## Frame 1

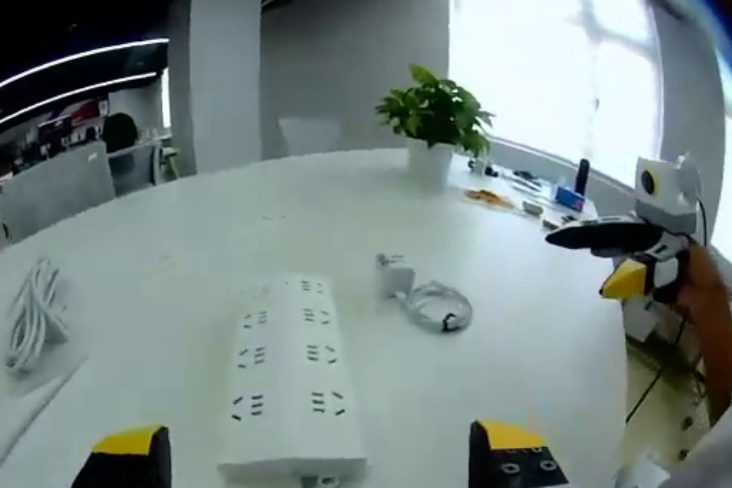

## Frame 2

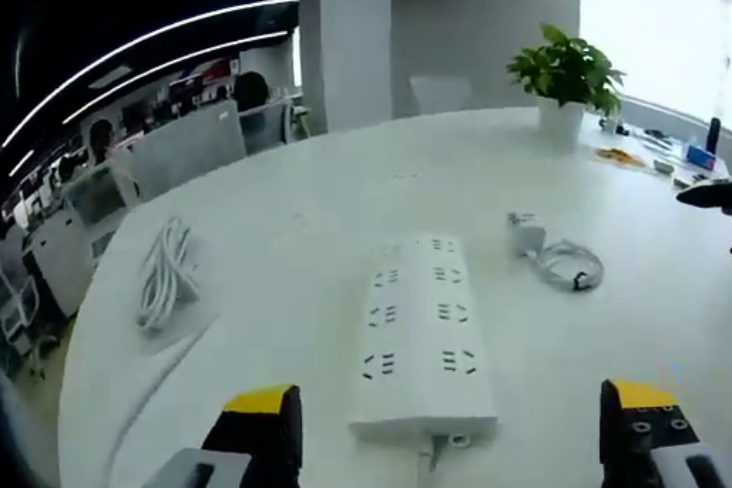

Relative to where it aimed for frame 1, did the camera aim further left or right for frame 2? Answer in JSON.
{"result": "left"}
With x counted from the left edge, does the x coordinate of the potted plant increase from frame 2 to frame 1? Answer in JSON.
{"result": "no"}
